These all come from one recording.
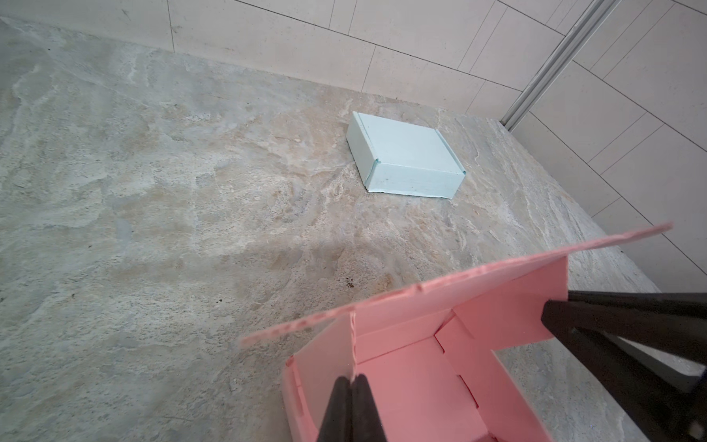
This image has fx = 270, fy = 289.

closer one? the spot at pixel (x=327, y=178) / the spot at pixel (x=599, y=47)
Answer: The spot at pixel (x=327, y=178)
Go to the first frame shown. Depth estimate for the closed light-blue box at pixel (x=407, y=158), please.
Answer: 36.1 centimeters
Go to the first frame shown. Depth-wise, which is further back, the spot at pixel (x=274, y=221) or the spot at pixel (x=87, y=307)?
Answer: The spot at pixel (x=274, y=221)
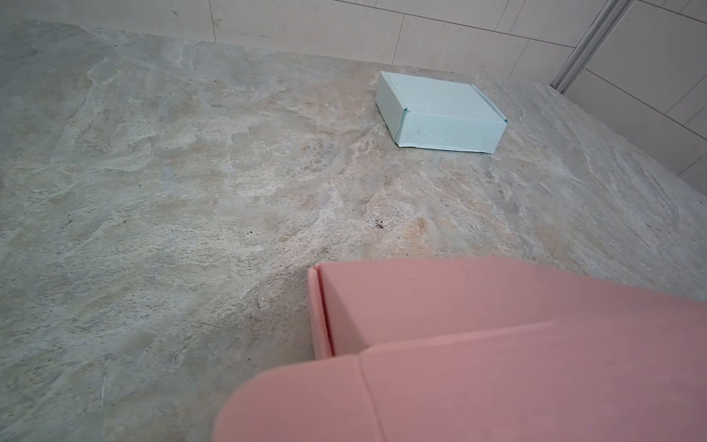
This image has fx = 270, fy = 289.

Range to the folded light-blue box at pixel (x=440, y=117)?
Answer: 33.8 centimeters
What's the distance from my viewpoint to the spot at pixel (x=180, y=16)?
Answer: 43.8 centimeters
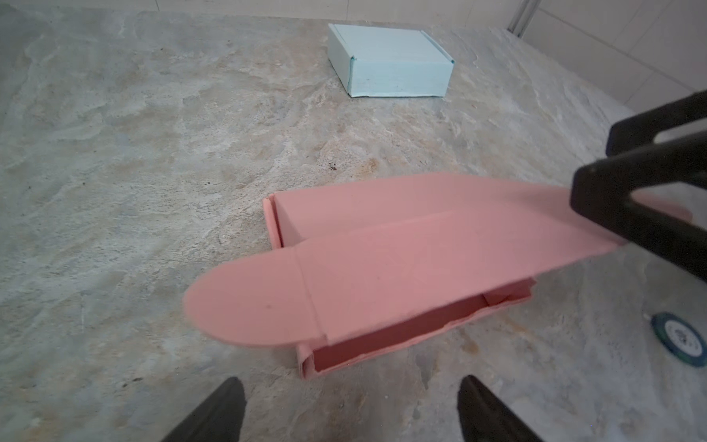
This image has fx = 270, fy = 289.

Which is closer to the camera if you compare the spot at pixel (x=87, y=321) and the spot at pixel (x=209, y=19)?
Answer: The spot at pixel (x=87, y=321)
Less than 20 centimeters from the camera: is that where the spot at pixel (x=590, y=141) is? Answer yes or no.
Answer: No
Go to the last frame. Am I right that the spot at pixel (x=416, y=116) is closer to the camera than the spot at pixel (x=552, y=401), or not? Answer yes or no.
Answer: No
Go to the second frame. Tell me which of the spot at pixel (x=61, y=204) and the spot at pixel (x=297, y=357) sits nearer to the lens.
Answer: The spot at pixel (x=297, y=357)
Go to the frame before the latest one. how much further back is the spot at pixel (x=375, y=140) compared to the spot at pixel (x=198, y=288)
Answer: 16.9 centimeters
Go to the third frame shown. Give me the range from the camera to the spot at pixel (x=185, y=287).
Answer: 17.4 centimeters
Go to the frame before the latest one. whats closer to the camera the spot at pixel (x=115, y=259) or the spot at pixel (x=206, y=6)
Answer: The spot at pixel (x=115, y=259)
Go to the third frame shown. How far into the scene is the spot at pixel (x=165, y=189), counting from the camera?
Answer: 22.1 centimeters
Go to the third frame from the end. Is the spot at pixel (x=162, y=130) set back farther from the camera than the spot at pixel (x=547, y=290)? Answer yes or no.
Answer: Yes
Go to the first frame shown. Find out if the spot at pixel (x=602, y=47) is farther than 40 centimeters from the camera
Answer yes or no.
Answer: Yes
